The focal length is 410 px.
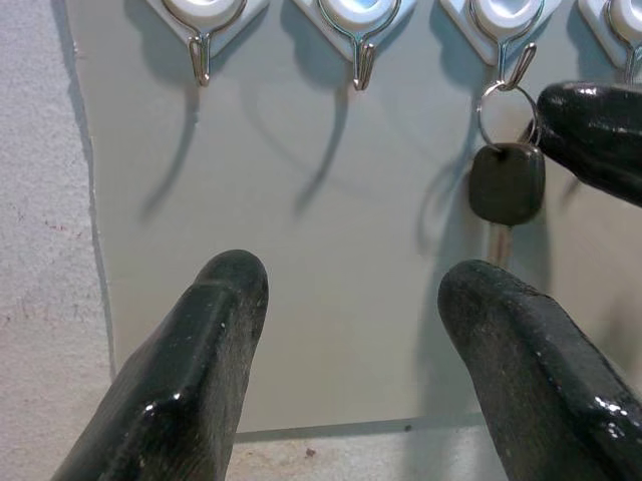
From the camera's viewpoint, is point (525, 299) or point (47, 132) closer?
point (525, 299)

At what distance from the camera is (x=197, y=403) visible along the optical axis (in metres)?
0.058

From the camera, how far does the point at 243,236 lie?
0.182m

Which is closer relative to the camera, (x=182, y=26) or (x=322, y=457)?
(x=182, y=26)

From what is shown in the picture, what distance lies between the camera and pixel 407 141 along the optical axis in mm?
180

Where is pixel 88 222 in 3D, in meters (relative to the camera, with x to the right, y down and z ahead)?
(-0.103, -0.007, 0.178)

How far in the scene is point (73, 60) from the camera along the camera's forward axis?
0.162 metres

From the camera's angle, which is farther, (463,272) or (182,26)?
(182,26)

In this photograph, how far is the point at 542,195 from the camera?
0.163 m

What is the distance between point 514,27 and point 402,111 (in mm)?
56

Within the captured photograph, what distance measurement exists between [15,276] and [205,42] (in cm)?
13.2

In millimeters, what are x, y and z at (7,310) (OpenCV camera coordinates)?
(-144, 32, 185)

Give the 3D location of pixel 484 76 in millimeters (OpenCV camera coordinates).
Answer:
(69, -71, 177)

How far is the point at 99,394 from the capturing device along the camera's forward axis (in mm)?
199

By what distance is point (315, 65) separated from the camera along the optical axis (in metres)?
0.169

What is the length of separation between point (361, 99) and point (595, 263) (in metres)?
0.141

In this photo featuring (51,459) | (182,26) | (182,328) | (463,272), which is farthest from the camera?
(51,459)

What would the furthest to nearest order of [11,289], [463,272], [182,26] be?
[11,289] → [182,26] → [463,272]

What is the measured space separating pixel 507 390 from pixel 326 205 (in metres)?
0.123

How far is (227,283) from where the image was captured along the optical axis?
0.079m

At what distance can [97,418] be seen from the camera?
0.190 feet

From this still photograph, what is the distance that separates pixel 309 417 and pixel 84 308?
0.402ft

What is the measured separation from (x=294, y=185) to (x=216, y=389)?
0.125 meters
